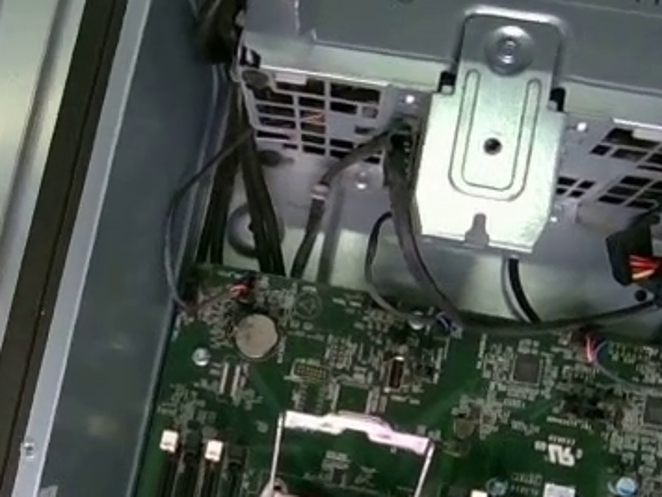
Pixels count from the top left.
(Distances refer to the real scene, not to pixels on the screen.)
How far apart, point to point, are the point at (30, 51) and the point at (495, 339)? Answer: 0.284 meters
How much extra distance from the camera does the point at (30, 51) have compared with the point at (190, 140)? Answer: 0.069 meters
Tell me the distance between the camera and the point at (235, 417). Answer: 0.330 meters
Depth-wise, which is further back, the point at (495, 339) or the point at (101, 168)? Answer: the point at (495, 339)
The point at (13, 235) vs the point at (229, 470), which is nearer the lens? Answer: the point at (229, 470)
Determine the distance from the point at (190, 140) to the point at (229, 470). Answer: 0.147 meters
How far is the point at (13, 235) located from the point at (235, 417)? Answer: 0.154 meters
